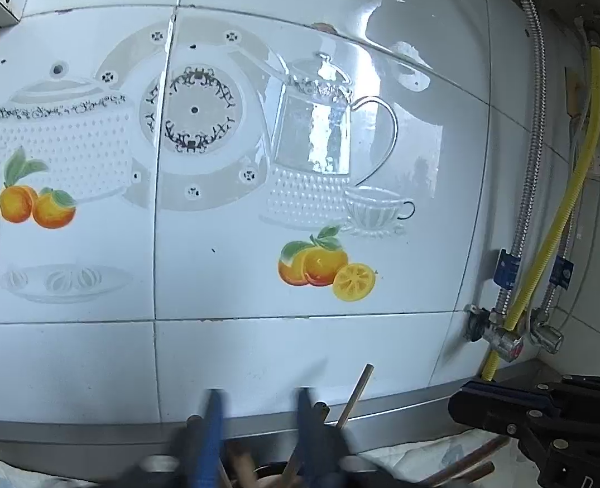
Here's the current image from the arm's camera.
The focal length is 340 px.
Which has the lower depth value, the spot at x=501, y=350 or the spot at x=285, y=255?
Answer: the spot at x=285, y=255
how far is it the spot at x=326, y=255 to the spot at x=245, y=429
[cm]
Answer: 18cm
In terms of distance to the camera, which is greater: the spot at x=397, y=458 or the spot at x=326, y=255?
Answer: the spot at x=397, y=458
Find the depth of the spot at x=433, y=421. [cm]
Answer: 39cm
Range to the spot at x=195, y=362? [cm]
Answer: 27cm
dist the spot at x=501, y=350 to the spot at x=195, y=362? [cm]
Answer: 35cm
